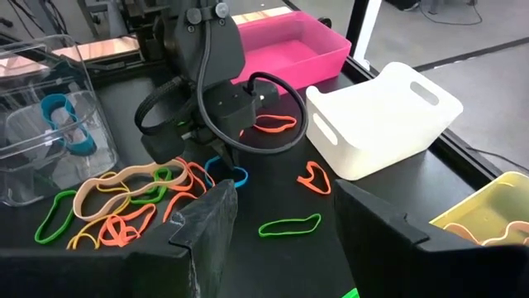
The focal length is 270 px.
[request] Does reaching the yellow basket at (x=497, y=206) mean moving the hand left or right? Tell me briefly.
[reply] The yellow basket at (x=497, y=206) lies to the gripper's right.
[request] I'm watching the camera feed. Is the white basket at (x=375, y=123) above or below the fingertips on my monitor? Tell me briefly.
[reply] The white basket at (x=375, y=123) appears above the fingertips in the photo.
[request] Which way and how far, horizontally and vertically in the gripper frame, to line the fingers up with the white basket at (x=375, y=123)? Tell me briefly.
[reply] It's 17.9 cm right and 6.7 cm down.
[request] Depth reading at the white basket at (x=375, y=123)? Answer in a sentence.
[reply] Seen from the camera, the white basket at (x=375, y=123) lies at a depth of 45.6 cm.
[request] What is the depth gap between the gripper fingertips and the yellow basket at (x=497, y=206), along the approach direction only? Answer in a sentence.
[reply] The remaining forward travel before the fingers are even with the yellow basket at (x=497, y=206) is 19.8 cm.
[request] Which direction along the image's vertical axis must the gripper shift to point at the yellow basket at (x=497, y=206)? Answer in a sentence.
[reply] Judging by the wrist camera, the tool tip reaches alignment with the yellow basket at (x=497, y=206) by moving down.
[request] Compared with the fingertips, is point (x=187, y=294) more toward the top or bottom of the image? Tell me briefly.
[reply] Point (x=187, y=294) is nearer the bottom of the image than the fingertips.
